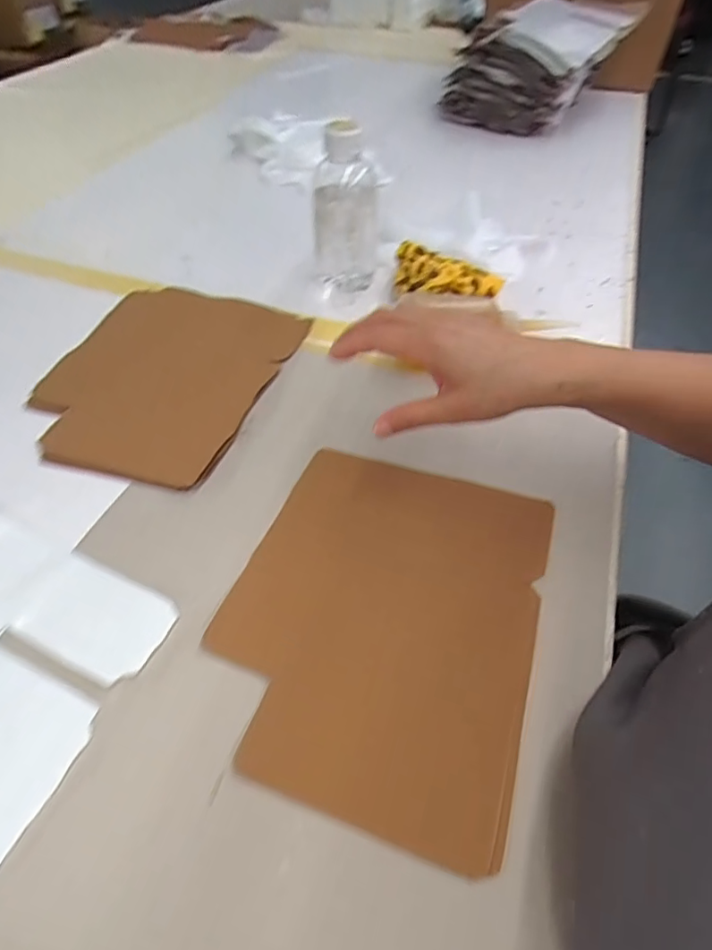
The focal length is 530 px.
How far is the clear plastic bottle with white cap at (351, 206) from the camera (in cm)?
56.2
